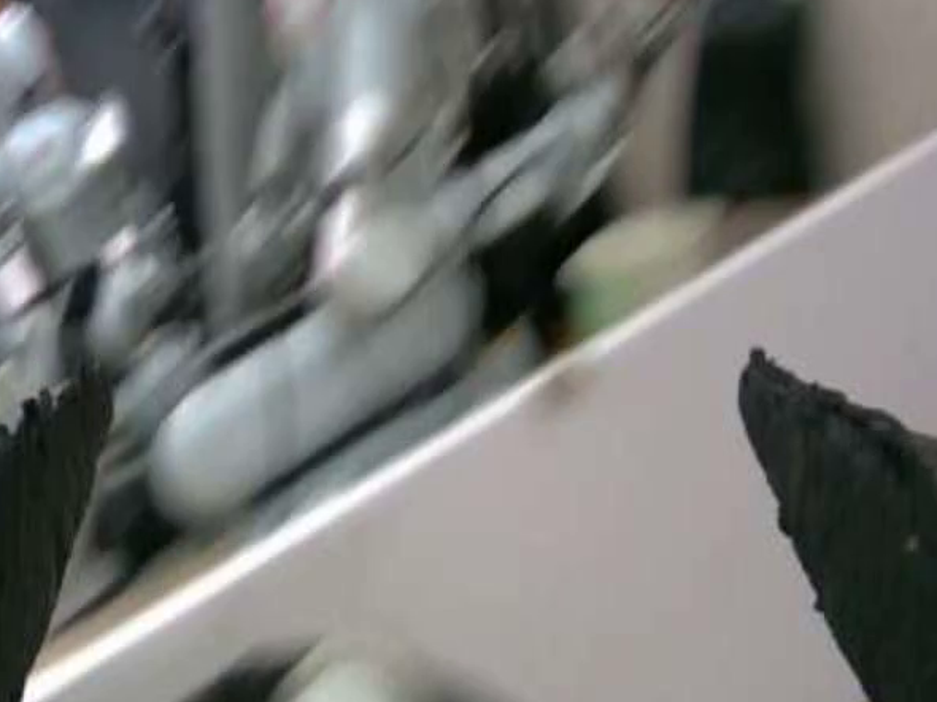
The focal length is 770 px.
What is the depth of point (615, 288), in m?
1.31
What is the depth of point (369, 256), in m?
0.89
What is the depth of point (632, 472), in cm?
66.1
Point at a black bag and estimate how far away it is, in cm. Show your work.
Pixel: (750, 119)
Edge pixels: (699, 50), (809, 50)
Apparent size = 809 - 699 = 110 px
True size ≈ 18.8 cm
Depth = focal length × true size / apparent size = 770 × 18.8 / 110 = 131.6 cm
